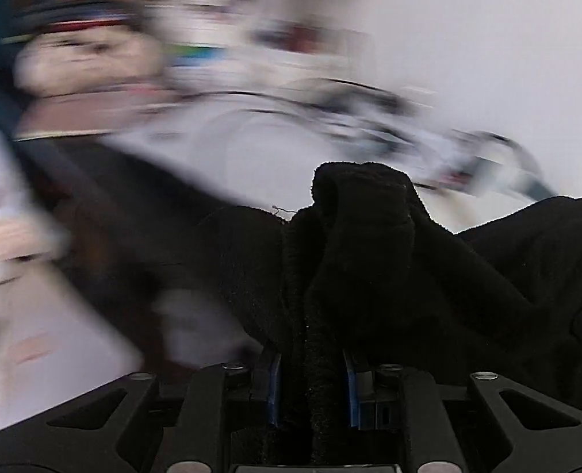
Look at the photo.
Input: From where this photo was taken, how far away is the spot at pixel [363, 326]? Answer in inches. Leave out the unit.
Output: 4.8
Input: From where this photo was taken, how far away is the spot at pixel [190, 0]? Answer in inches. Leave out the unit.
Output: 30.5
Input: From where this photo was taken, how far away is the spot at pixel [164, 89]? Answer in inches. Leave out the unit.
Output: 27.4
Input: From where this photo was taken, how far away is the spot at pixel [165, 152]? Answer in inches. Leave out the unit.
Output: 19.7
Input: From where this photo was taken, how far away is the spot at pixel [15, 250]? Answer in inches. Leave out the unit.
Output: 23.7
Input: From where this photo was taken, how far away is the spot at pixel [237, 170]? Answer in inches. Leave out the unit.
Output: 18.8
